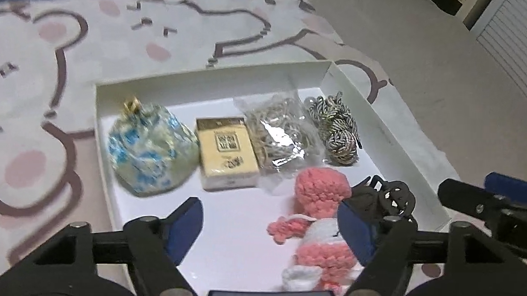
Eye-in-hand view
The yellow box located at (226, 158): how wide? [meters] 0.053 m.
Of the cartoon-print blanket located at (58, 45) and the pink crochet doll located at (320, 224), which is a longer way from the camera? The cartoon-print blanket.
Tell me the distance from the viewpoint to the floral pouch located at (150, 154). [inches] 11.0 in.
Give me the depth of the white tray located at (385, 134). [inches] 15.1 in.
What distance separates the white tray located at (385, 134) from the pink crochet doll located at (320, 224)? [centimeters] 17.0 cm.
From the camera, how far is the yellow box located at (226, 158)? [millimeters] 306 mm.
